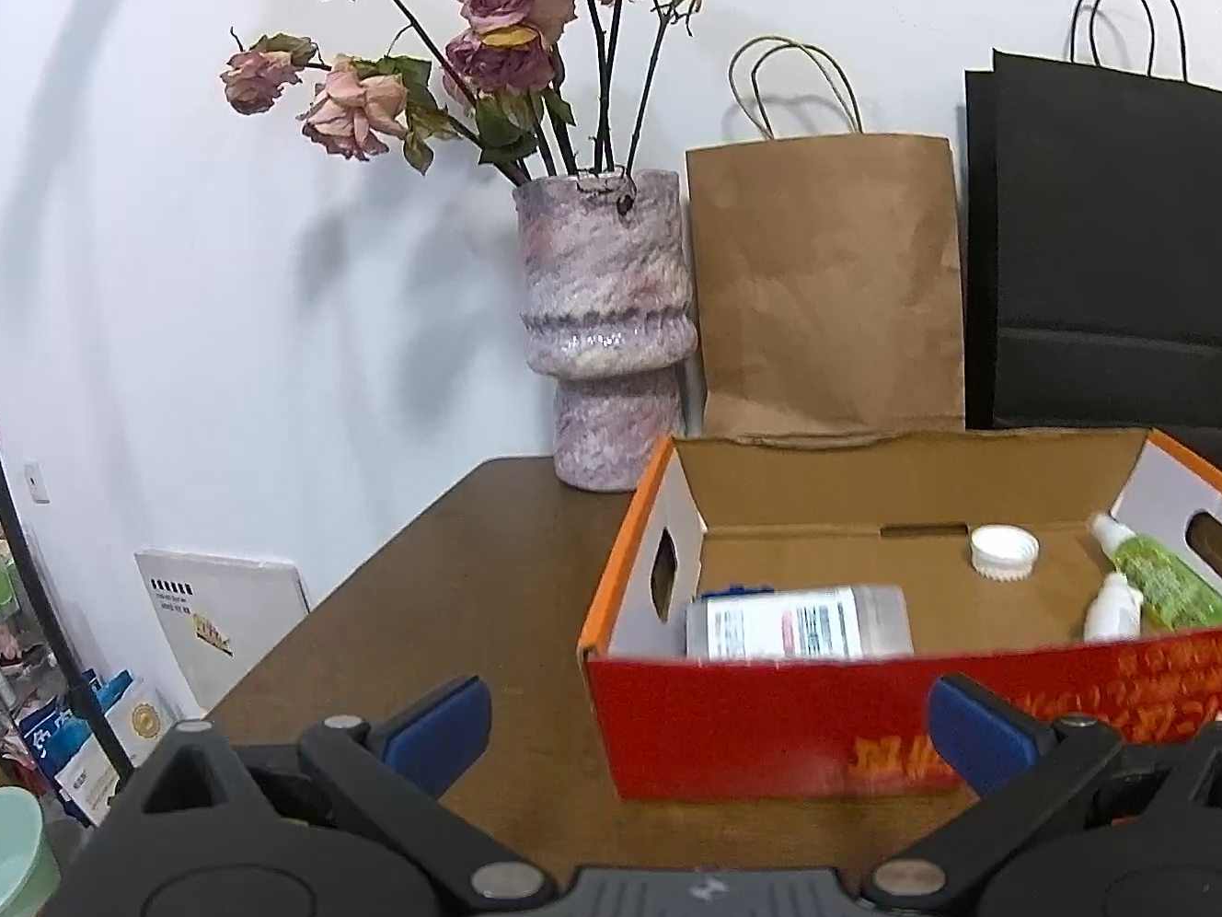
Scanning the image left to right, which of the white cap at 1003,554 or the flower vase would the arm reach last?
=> the white cap
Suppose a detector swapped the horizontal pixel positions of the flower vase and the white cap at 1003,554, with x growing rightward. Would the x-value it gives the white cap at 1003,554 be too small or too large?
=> too small
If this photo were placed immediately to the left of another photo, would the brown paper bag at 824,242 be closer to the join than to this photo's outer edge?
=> yes
